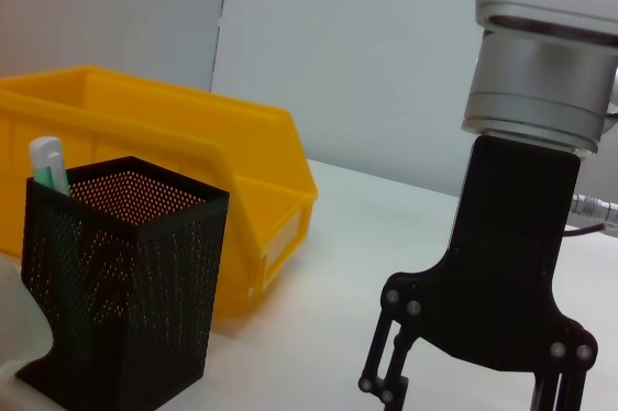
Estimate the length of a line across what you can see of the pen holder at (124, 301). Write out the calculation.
Physical size ~ 9.6 cm
Edges: (22, 279), (215, 291)
Size in the image = sqrt((215 - 22)**2 + (291 - 279)**2) = 193 px
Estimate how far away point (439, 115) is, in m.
0.816
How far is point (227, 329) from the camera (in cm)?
42.4
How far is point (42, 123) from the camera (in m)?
0.428
